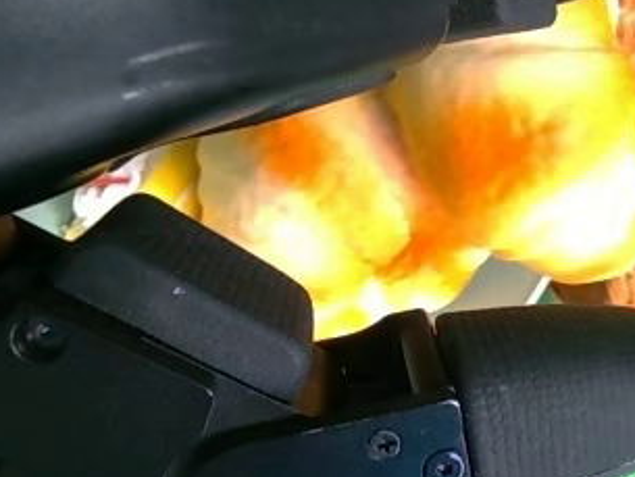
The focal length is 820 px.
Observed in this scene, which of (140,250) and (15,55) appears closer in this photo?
(15,55)

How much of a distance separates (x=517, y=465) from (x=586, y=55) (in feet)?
0.434

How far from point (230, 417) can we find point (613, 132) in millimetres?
138

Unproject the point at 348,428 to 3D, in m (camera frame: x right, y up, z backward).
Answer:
(0.003, -0.017, -0.075)

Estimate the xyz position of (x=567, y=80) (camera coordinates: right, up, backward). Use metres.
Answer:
(0.057, 0.036, -0.180)

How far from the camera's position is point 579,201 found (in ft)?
0.595

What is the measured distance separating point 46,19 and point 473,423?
0.160ft

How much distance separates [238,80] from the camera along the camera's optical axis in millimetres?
62

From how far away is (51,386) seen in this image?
0.073 metres

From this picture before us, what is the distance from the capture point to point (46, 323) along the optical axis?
7.3 cm

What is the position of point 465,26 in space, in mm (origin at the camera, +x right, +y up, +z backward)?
(19, 28, -105)

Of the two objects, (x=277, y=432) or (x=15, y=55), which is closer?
(x=15, y=55)

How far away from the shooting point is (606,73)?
185 mm

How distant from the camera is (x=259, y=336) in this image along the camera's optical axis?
0.079 m

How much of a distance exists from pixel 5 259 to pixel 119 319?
0.012 metres

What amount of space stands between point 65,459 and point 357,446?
0.083 feet

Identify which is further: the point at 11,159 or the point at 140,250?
the point at 140,250

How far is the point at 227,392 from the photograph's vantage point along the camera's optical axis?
0.077m

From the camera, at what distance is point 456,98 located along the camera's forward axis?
0.181 meters

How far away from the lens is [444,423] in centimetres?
7.5

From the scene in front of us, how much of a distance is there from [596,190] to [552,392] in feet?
0.386
